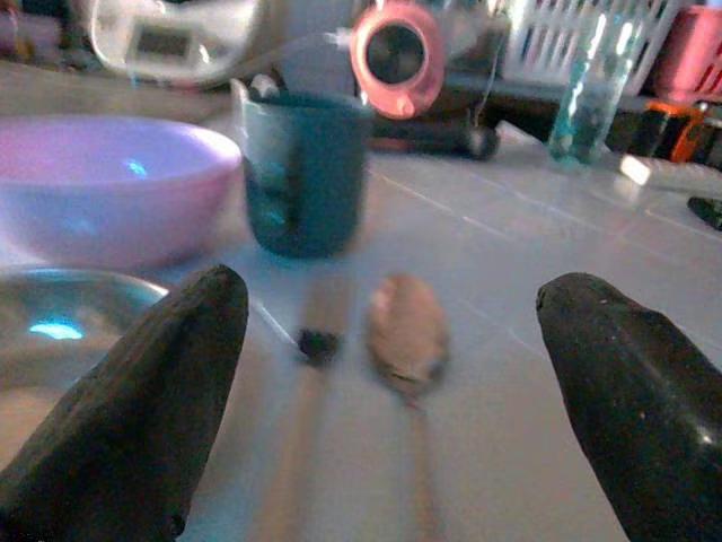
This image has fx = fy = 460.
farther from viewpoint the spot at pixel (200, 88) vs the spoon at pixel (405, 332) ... The spot at pixel (200, 88).
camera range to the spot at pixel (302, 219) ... 0.253 m.
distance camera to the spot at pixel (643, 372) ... 0.067 m.
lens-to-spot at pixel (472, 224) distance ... 0.355 m.
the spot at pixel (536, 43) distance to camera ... 0.602 m.
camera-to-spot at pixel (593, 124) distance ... 0.558 m.
